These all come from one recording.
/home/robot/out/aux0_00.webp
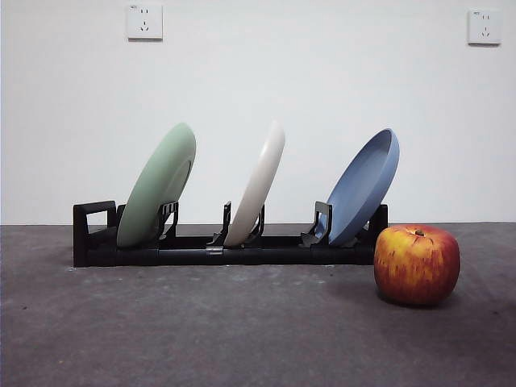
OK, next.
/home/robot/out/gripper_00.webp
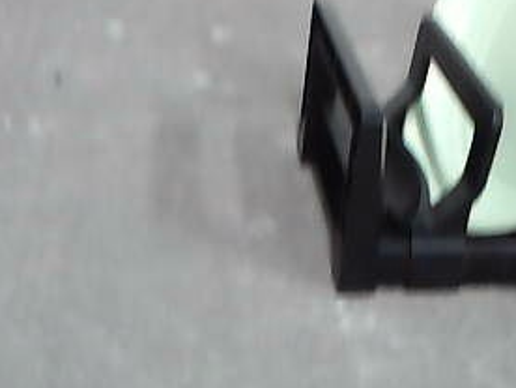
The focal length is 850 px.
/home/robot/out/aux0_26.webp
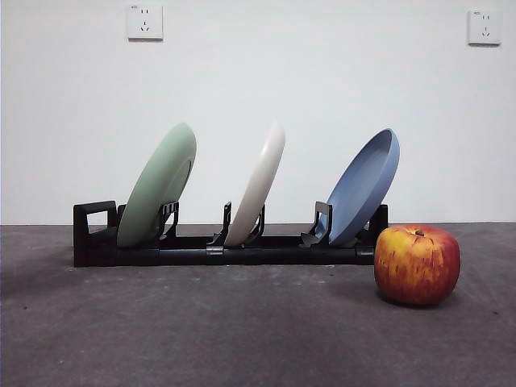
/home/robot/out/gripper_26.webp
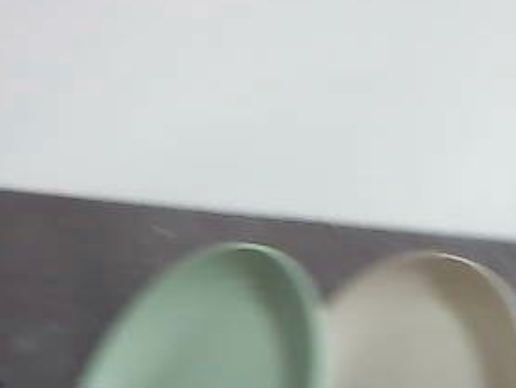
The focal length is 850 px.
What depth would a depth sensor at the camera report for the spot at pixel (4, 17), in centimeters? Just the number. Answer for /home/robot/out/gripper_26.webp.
71.4
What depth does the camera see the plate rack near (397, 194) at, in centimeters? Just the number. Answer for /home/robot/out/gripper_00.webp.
36.4
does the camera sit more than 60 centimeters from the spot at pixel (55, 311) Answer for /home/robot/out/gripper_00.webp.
No.
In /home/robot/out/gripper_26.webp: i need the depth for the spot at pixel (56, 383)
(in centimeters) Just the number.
58.4
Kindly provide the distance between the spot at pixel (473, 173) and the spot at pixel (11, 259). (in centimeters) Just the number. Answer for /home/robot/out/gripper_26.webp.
52.5
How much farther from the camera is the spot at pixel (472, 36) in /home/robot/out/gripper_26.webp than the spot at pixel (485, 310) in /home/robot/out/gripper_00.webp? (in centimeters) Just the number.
53.3
